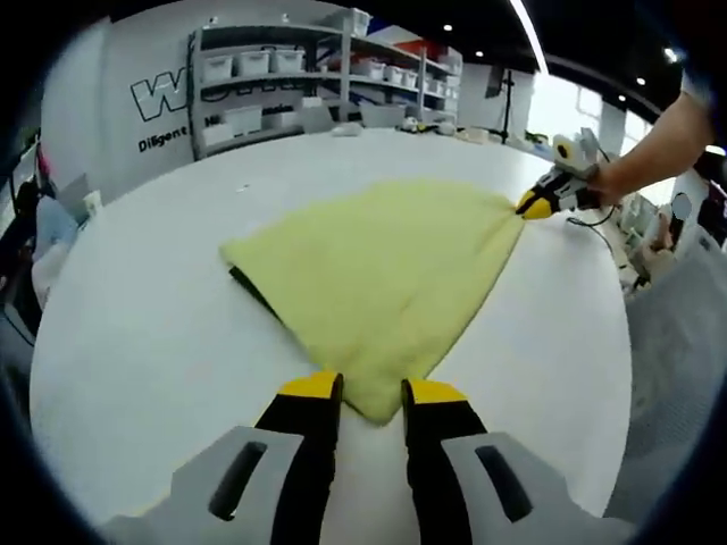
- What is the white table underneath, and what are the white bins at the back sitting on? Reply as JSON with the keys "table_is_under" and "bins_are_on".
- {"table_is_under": "yellow-green cloth", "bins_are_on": "grey shelves"}
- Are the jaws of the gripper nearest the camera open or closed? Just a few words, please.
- Slightly open
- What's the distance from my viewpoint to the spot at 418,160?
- 21.6 in
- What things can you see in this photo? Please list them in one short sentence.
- I can see a yellow-green cloth, a white table, black grippers with yellow tips, a person's arm, and shelves holding white bins.
